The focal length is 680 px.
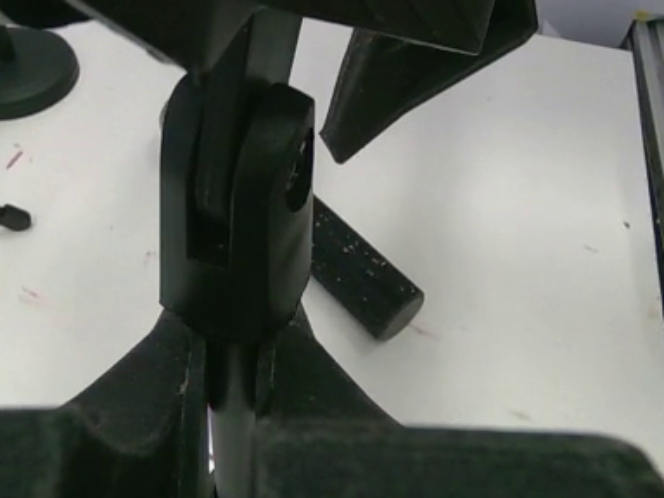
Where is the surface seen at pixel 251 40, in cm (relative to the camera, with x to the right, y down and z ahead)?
(-1.1, -2.7, 8.7)

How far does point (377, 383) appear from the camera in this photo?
15.62 inches

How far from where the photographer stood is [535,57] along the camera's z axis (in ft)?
2.00

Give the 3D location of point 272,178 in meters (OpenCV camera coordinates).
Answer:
(-0.008, -0.010, 0.093)

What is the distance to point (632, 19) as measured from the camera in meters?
0.66

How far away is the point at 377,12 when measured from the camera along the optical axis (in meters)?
0.09

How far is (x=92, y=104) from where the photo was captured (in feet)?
1.71

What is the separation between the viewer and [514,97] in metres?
0.57

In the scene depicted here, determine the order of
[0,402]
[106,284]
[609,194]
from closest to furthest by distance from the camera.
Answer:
[0,402], [106,284], [609,194]

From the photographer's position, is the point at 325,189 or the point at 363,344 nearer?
the point at 363,344

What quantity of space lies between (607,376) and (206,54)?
401mm

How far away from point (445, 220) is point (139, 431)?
1.393 ft

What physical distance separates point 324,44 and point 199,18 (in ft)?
1.83

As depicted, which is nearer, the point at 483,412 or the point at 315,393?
the point at 315,393

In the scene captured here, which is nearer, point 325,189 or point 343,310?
point 343,310

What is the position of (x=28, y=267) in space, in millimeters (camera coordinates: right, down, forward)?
(-195, 12, 421)

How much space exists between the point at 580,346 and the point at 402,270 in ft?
0.38

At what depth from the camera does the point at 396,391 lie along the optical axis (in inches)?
15.55

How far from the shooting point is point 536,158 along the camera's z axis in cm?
52.9

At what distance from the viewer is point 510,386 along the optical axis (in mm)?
405

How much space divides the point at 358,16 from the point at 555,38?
1.995 ft

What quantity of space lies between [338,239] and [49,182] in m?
0.21

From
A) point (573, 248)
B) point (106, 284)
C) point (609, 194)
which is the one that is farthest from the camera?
point (609, 194)
